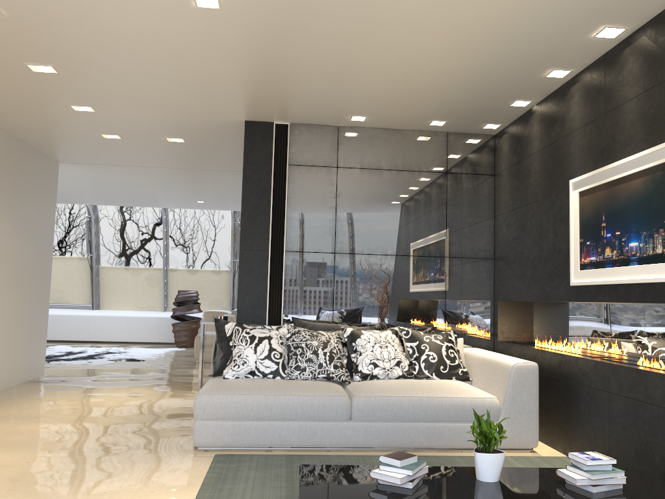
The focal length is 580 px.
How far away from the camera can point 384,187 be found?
5895mm

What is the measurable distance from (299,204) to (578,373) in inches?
117

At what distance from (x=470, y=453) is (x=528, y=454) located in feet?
1.47

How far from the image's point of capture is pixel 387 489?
2.87 meters

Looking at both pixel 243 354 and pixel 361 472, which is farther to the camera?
pixel 243 354

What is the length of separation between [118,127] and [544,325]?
4.84 metres

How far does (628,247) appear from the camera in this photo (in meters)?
3.67

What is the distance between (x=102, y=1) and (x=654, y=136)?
3445 millimetres

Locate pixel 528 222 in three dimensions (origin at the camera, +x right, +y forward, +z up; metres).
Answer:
(1.76, 5.17, 0.24)

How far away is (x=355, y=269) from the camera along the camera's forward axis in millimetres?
5797

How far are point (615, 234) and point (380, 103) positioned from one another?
2347 millimetres

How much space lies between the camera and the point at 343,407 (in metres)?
4.29

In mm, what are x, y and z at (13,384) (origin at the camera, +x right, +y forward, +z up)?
(-3779, 6832, -1599)

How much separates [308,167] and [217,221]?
7724mm

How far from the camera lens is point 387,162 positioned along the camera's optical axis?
19.4ft

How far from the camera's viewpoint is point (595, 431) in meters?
3.98

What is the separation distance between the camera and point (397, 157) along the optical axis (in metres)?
5.94

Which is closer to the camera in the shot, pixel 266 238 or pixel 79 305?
pixel 266 238

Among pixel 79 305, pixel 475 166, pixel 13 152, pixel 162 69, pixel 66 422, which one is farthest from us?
pixel 79 305

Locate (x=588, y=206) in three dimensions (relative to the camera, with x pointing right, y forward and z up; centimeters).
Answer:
(185, 417, 31)

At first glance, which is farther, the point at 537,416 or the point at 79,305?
the point at 79,305

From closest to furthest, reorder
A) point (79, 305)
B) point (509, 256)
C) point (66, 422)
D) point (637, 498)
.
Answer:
1. point (637, 498)
2. point (66, 422)
3. point (509, 256)
4. point (79, 305)

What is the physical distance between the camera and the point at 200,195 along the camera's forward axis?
33.6 ft
